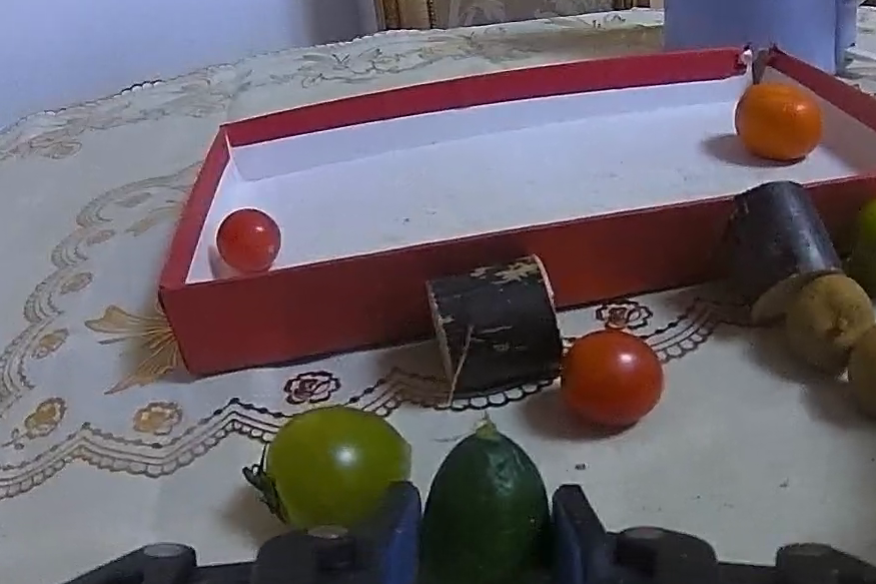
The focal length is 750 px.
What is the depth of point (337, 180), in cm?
36.9
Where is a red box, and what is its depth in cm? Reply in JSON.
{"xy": [396, 188], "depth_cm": 35.1}
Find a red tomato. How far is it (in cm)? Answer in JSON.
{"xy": [613, 378], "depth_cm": 19.5}
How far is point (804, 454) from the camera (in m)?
0.186
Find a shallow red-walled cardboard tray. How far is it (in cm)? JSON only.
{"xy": [329, 306], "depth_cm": 23.1}
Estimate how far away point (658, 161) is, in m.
0.354
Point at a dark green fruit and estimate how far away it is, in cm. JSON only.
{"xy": [486, 568], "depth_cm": 14.0}
